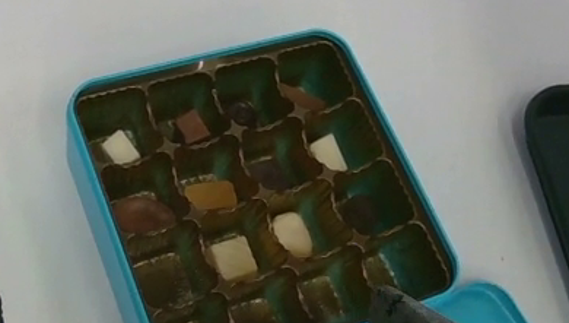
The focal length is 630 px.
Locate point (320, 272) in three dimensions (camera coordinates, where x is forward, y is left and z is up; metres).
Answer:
(0.359, -0.019, -0.063)

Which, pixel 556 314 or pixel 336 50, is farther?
pixel 556 314

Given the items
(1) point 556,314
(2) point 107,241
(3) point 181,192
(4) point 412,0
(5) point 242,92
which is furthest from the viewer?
(4) point 412,0

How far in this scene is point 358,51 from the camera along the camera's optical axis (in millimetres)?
489

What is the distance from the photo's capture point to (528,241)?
0.46 metres

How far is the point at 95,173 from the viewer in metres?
0.33

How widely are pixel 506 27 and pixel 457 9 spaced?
0.04 meters

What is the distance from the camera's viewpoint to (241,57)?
38.9 cm

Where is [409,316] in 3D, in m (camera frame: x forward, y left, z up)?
(0.125, -0.024, -0.030)

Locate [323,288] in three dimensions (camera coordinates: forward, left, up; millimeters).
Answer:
(354, -20, -71)

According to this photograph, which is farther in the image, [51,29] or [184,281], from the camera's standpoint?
[51,29]

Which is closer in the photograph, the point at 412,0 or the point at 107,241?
the point at 107,241

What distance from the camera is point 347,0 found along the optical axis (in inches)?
19.95

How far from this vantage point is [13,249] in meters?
0.35

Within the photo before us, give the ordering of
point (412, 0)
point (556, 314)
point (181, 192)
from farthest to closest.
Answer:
point (412, 0) → point (556, 314) → point (181, 192)

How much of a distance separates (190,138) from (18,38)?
5.59 inches

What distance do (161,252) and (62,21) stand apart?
0.613 feet

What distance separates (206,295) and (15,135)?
16.1 centimetres

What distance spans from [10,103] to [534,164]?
36.2cm

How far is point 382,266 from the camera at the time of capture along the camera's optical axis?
1.233 feet

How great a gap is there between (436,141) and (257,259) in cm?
17.8

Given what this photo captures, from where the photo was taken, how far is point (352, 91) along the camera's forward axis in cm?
41.2

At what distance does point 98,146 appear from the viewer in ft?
1.19
